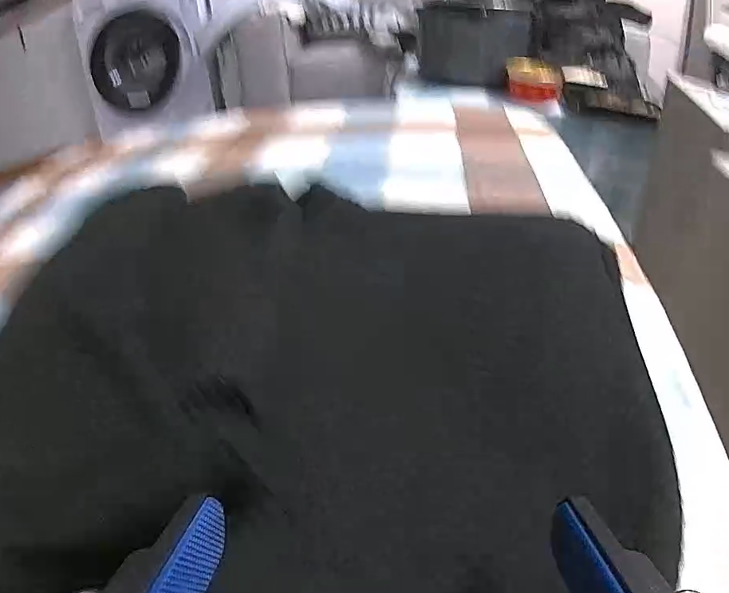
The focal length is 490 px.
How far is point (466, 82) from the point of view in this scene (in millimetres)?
1122

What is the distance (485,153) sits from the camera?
18.99 inches

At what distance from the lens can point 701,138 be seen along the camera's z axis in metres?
0.638

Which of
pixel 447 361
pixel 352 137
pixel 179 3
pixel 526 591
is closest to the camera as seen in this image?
pixel 526 591

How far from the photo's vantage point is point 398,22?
1.618 metres

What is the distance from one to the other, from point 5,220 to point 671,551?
0.682 m

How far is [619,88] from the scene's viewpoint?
3.572 ft

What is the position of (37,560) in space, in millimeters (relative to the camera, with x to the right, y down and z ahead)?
(-124, 91, 132)

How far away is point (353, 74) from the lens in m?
1.709

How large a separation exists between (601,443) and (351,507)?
103 millimetres

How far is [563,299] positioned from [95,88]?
2.489 meters

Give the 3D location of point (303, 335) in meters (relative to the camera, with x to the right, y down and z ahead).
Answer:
(-0.029, 0.018, 0.234)

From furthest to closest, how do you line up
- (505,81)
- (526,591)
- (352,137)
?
(505,81) → (352,137) → (526,591)

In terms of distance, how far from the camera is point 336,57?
1.687 meters

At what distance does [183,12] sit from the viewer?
5.906 ft

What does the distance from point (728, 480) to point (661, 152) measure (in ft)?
3.004

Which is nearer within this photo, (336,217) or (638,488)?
(638,488)

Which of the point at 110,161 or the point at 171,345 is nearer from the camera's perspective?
the point at 171,345

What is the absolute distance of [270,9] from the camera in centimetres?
160.4

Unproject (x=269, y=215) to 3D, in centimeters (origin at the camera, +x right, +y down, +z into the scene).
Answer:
(-6.4, -5.6, 32.9)

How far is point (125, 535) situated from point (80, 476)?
3.5 centimetres

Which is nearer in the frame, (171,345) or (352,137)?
(171,345)

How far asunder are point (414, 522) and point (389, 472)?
0.022 metres
